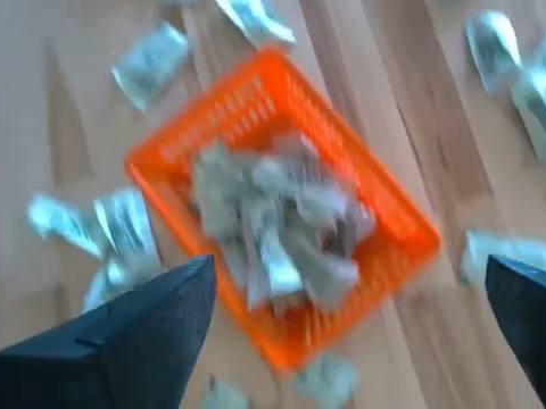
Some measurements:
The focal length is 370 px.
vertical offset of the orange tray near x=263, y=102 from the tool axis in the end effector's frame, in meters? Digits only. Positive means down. -0.033
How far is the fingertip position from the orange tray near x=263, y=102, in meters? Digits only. 0.171
